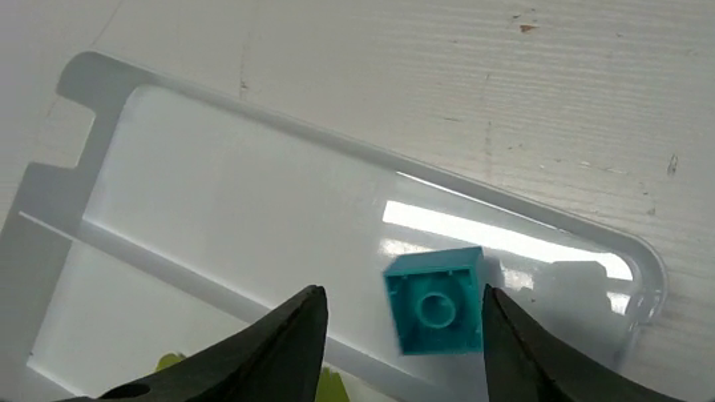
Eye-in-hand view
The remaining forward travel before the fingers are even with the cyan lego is 2.2 centimetres.
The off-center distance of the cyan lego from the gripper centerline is 0.9 centimetres right.
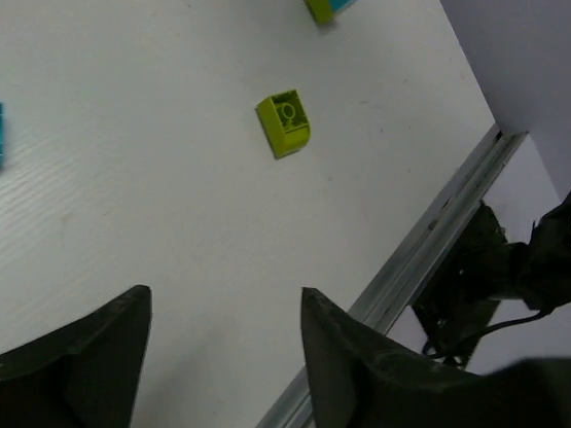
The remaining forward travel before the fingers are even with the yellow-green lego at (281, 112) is 21.7 centimetres.
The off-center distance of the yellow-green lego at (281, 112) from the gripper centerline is 3.9 centimetres right.
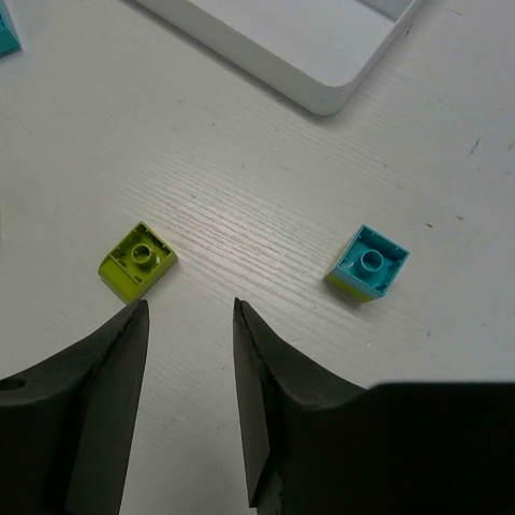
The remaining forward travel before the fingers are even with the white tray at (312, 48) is 24.7 centimetres.
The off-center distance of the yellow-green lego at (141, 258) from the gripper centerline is 4.0 centimetres left.
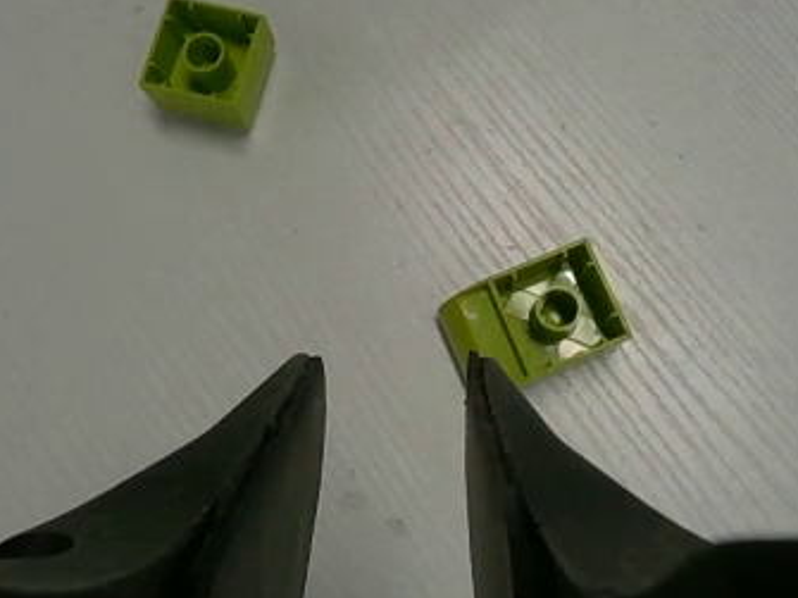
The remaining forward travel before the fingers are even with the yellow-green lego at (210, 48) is 15.9 centimetres.
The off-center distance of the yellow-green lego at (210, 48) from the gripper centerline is 6.4 centimetres left.
